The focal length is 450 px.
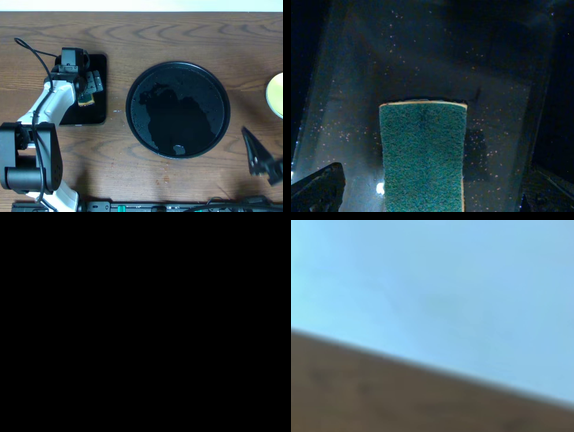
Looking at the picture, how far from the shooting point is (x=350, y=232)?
72.1 cm

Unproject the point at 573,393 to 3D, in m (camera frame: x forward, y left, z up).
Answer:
(0.789, -0.223, -0.110)

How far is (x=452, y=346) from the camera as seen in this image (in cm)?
79.3

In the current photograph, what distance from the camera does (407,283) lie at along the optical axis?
74.8 cm

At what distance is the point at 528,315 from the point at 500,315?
40 millimetres

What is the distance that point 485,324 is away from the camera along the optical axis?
2.480 feet

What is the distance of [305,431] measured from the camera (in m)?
0.660

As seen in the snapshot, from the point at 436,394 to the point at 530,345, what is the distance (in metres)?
0.171

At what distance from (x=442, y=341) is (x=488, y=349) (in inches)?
3.07

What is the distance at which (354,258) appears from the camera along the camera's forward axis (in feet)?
2.441

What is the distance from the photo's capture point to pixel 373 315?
0.796 metres

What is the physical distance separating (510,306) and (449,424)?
20.7 centimetres

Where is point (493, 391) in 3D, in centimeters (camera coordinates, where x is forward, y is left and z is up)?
(79.5, -10.0, -11.2)

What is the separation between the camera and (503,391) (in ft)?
2.619

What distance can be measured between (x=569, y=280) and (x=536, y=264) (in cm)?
5.1

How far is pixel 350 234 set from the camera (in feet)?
2.370

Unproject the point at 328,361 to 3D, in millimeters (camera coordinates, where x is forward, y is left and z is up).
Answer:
(801, 191, -65)

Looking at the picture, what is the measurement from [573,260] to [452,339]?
8.88 inches
